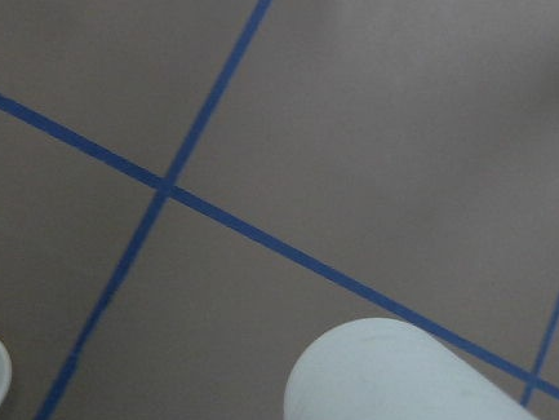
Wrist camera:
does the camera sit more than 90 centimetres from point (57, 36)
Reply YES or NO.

NO

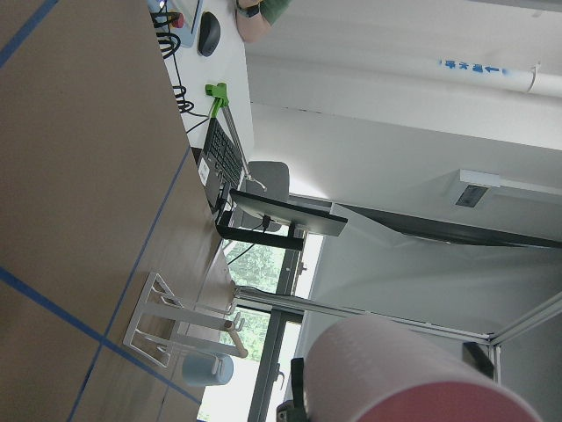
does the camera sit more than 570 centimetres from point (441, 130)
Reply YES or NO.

NO

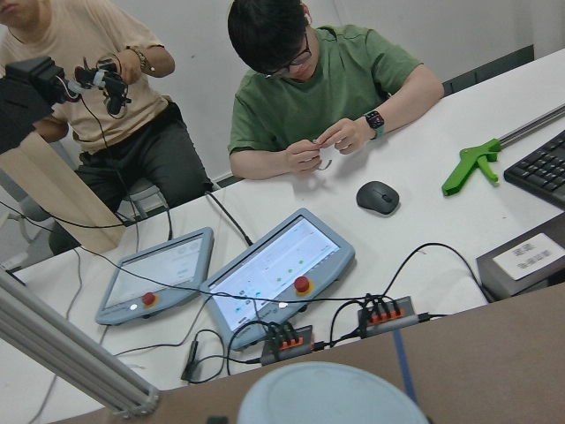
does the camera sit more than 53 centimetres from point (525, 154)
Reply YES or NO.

YES

